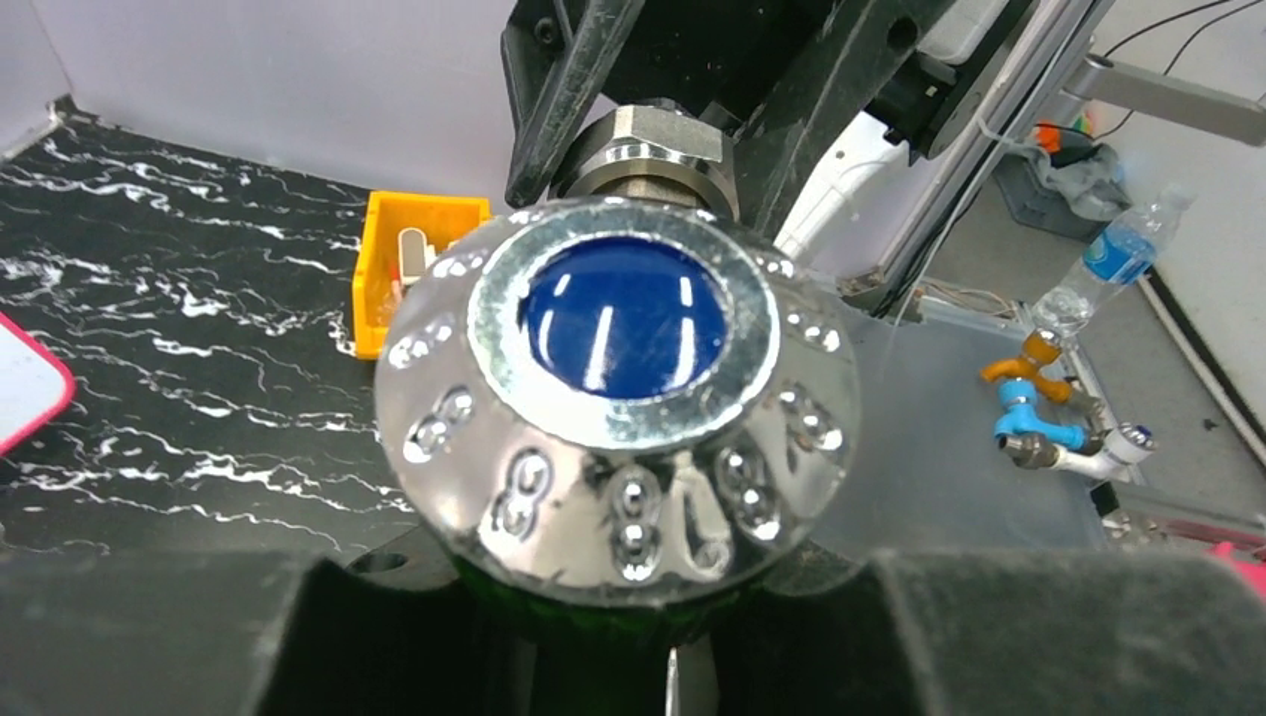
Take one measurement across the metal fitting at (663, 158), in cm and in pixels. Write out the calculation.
True size ≈ 3.4 cm
Endpoints: (569, 147), (734, 167)
Size in pixels = √((734 - 569)² + (167 - 147)²) = 166 px
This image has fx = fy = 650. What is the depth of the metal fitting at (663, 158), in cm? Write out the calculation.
Depth = focal length · true size / size in pixels = 650 · 3.4 / 166 = 13.3 cm
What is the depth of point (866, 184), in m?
0.500
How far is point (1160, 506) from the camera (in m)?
0.671
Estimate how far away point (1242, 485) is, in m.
1.901
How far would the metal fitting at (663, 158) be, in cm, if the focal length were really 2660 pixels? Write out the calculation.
Depth = focal length · true size / size in pixels = 2660 · 3.4 / 166 = 54.5 cm
